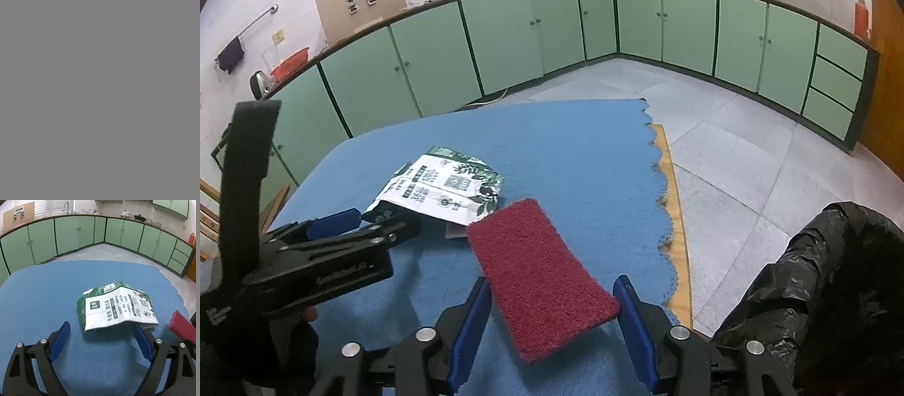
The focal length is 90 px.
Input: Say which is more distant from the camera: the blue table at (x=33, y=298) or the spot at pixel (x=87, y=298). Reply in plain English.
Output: Comparing how far the blue table at (x=33, y=298) and the spot at pixel (x=87, y=298) are from the camera, the farther is the blue table at (x=33, y=298).
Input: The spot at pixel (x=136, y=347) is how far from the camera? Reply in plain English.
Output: Seen from the camera, the spot at pixel (x=136, y=347) lies at a depth of 4.3 inches.
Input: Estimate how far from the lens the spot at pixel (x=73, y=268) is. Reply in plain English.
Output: The distance from the camera to the spot at pixel (x=73, y=268) is 9.2 inches.
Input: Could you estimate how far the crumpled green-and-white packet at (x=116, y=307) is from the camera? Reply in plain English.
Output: The estimated depth of the crumpled green-and-white packet at (x=116, y=307) from the camera is 4.3 inches.
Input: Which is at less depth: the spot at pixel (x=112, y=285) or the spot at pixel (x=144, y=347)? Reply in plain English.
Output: For the spot at pixel (x=112, y=285) versus the spot at pixel (x=144, y=347), closer to the camera is the spot at pixel (x=144, y=347).
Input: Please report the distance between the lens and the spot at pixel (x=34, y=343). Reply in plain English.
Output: The spot at pixel (x=34, y=343) sits 4.0 inches from the camera.
